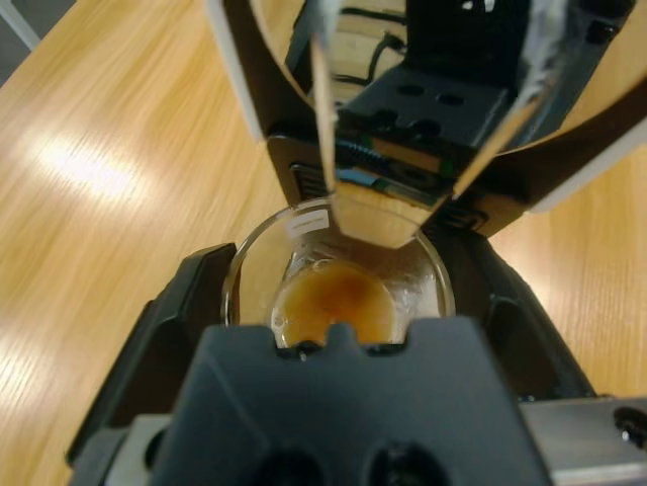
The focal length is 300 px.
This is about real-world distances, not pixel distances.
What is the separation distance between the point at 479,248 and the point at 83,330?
0.770ft

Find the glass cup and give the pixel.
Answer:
(340, 289)

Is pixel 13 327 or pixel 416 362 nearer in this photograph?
pixel 416 362

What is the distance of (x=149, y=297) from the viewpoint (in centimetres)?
20.1

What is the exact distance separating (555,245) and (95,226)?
0.330m

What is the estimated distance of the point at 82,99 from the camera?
0.820 ft

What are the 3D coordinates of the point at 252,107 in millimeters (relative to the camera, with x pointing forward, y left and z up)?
(90, 24, 47)

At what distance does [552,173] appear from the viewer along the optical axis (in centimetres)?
8.0

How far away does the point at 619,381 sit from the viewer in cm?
18.5

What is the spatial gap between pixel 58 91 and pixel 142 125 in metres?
0.092

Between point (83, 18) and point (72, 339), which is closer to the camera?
point (72, 339)

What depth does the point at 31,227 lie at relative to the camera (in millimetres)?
214

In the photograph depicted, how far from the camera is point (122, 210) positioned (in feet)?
0.719

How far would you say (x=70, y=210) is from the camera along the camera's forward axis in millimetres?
219

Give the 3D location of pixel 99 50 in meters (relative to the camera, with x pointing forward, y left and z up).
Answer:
(0.268, 0.211, 0.194)

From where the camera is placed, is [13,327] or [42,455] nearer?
[42,455]

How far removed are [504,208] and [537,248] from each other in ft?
0.495

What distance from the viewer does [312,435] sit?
0.139 feet
